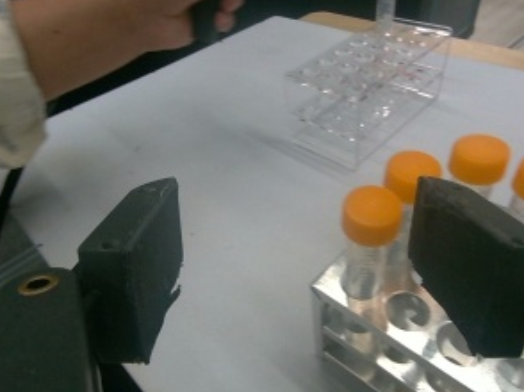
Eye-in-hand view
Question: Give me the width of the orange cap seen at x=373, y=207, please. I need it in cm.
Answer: around 1.9 centimetres

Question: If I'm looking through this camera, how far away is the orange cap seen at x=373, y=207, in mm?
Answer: around 136 millimetres

